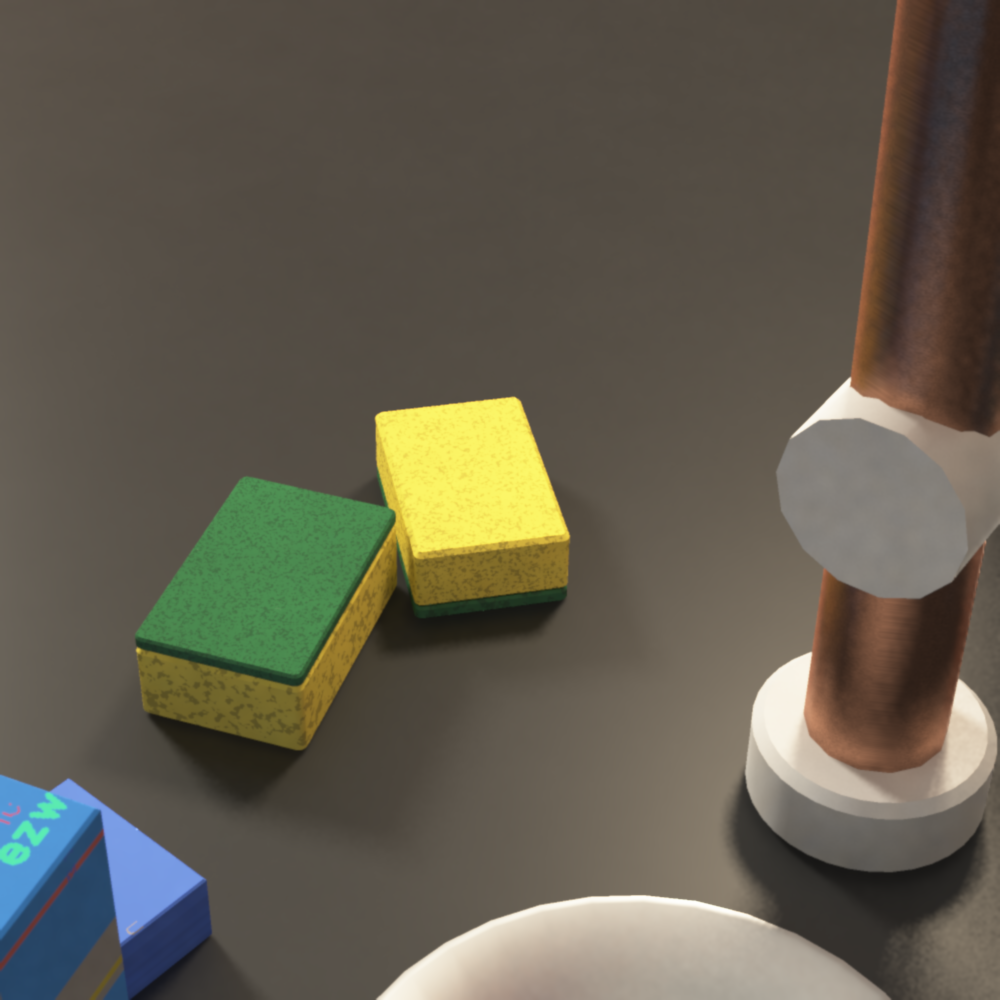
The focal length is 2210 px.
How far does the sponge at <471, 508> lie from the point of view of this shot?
0.882 m
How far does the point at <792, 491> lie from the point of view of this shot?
0.706 m
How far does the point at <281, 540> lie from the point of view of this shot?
0.856 m
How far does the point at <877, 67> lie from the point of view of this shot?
1.246 m
